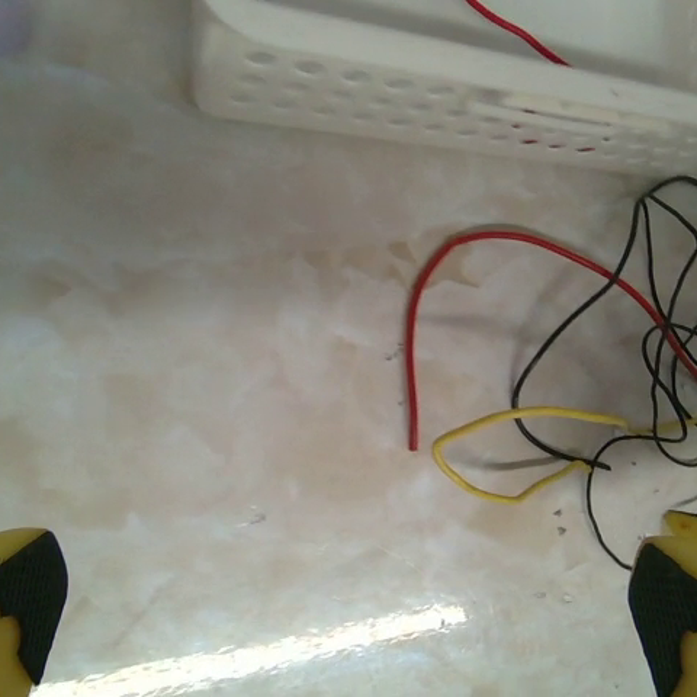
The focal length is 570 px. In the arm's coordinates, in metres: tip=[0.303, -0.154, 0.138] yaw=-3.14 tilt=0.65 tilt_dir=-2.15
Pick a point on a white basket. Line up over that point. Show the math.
White basket: at (333, 66)
Where the gripper would land: (214, 468)
Error right in the image ≈ 0.018 m
Error up in the image ≈ 0.119 m
Image right, in the arm's axes = (cos(yaw), sin(yaw)) = (cos(-3.14), sin(-3.14)) = (-1.000, -0.002)
Image up, in the arm's axes = (-sin(yaw), cos(yaw)) = (0.002, -1.000)
Move = error right × image right + error up × image up = 0.018 × (-1.000, -0.002) + 0.119 × (0.002, -1.000) = (-0.018, -0.119) m
Target = tip + move = (0.303, -0.154) + (-0.018, -0.119) = (0.285, -0.273) m
Length of the move = √((-0.018)² + (-0.119)²) = 0.120 m
Lined up already (within 0.02 m)? 0.120 ≥ 0.02, so no
